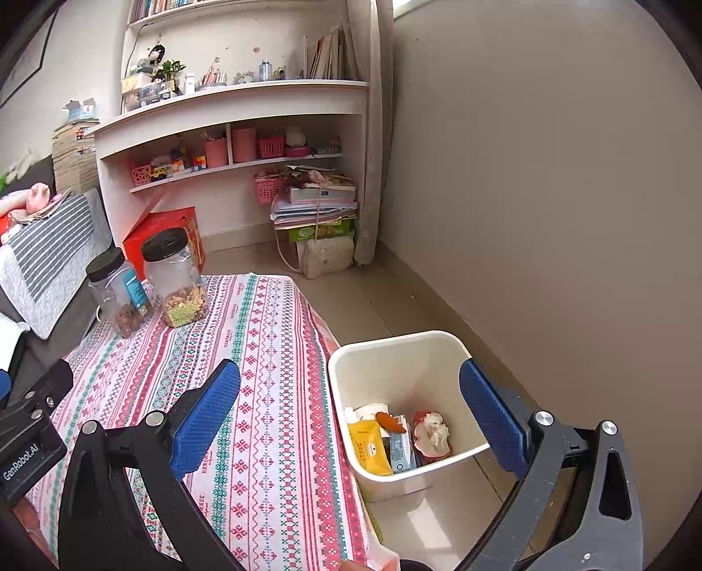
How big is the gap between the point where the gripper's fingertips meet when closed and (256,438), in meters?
0.249

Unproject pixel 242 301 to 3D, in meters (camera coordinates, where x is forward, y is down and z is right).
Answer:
(0.505, 0.029, -0.216)

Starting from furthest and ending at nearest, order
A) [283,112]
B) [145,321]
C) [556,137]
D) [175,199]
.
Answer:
[175,199]
[283,112]
[145,321]
[556,137]

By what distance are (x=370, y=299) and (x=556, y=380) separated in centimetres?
67.6

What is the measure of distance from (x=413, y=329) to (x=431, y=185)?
0.463 m

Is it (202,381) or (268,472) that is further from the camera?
(202,381)

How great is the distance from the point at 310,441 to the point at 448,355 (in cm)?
27.7

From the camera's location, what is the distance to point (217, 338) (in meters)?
0.424

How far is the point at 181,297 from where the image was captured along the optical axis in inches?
16.78

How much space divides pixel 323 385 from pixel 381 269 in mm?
820

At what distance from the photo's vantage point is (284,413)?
32.0 cm

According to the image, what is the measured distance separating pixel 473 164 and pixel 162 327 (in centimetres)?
81.3

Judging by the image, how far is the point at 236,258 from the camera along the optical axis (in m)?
1.234

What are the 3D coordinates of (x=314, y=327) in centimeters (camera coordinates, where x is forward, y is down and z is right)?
(51.3, 7.7, -7.1)

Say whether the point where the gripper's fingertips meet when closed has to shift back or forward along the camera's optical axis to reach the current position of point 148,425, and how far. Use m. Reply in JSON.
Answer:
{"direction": "back", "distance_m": 0.072}

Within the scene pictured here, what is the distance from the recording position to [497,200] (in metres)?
0.553

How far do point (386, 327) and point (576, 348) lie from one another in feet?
1.893

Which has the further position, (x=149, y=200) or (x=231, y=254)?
(x=231, y=254)

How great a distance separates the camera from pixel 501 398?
0.075 metres

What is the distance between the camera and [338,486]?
0.787ft

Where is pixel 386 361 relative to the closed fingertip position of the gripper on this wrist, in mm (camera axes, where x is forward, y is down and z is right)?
(326, 93, 60)

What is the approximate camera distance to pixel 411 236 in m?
0.954

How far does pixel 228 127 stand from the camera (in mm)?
883

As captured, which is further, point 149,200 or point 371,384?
point 149,200

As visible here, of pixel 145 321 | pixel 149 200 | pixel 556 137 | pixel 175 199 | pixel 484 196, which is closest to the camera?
pixel 556 137

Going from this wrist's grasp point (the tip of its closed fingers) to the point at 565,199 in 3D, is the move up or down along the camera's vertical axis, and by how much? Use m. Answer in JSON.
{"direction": "up", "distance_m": 0.204}

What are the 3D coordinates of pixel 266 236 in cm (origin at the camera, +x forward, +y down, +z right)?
(135.6, -26.4, -44.9)
